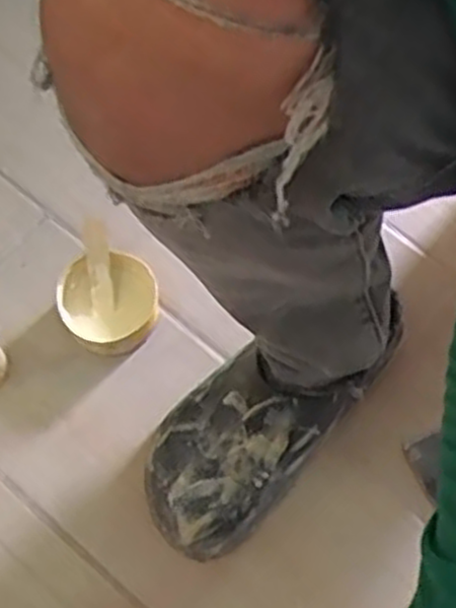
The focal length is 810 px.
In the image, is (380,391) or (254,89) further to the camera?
(380,391)

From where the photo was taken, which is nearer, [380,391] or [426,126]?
[426,126]

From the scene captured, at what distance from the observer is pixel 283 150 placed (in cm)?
29.7

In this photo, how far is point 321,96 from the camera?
0.862ft

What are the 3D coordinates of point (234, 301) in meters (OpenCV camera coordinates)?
(0.004, -0.001, 0.493)

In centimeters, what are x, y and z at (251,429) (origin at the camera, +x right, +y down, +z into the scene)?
(1.9, 9.8, 62.3)

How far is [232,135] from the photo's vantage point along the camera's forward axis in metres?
0.289

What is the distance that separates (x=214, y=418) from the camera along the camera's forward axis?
2.107 ft

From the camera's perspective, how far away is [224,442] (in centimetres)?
63.2

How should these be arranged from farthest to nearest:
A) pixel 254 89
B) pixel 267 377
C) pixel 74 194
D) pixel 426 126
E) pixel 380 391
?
1. pixel 74 194
2. pixel 380 391
3. pixel 267 377
4. pixel 426 126
5. pixel 254 89

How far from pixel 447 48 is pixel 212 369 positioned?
0.461m

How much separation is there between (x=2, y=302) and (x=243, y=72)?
0.510 m

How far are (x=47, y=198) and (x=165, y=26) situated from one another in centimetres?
53.7

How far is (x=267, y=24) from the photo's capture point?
247mm

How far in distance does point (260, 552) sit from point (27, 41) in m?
0.609

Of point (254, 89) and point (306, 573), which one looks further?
point (306, 573)

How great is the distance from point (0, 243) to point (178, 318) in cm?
17.2

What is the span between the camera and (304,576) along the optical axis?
651 mm

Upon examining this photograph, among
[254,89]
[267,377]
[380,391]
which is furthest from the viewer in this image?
[380,391]

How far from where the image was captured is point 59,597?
636 millimetres

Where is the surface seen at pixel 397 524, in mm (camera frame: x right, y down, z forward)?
(143, 185, 671)

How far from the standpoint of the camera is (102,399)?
27.45 inches

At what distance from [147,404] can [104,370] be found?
52mm
